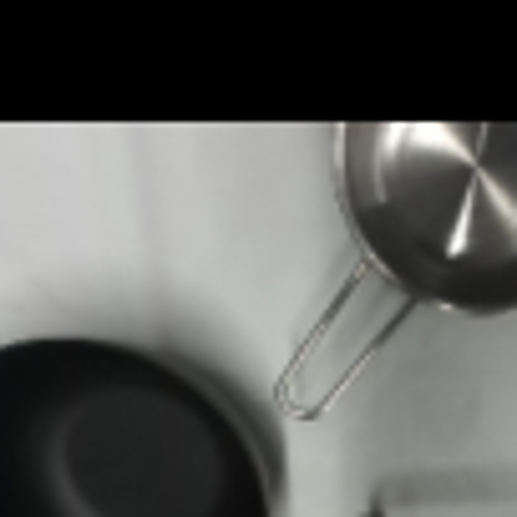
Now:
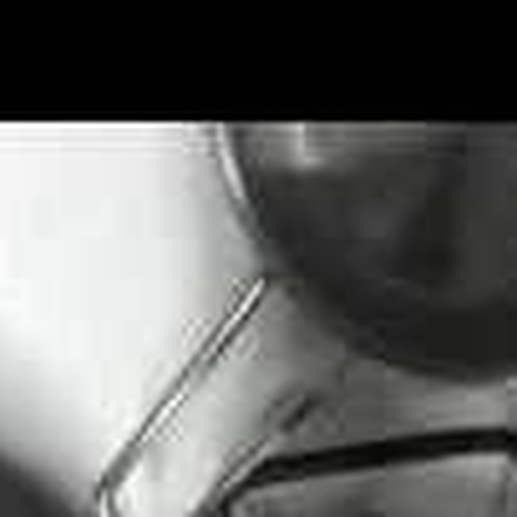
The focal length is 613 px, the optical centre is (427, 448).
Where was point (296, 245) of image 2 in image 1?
[379, 243]
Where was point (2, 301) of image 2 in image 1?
[213, 282]
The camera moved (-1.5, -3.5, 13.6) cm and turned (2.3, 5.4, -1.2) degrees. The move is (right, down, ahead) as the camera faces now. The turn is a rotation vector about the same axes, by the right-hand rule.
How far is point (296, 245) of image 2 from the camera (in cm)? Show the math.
In image 1: (379, 243)
Lens distortion: small
With the camera's turn undone = (379, 243) rotated by (-2.3, -5.4, 1.2) degrees = (325, 266)
Shift in x = 325 - 296 = 29 px
Pixels from centre = 325 - 427 = -102 px
Depth = (focal length * move right - pixels from centre * move ahead) / shift = (613 * (-1.5) - (-102) * 13.6) / 29 = (-919.5 - (-1387.2)) / 29 = 467.7 / 29 = 16.1 cm
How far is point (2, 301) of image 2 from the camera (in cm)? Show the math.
In image 1: (213, 282)
Lens distortion: small
With the camera's turn undone = (213, 282) rotated by (-2.3, -5.4, 1.2) degrees = (152, 297)
Shift in x = 152 - 2 = 150 px
Pixels from centre = 152 - 427 = -275 px
Depth = (focal length * move right - pixels from centre * move ahead) / shift = (613 * (-1.5) - (-275) * 13.6) / 150 = (-919.5 - (-3740)) / 150 = 2820.5 / 150 = 18.8 cm
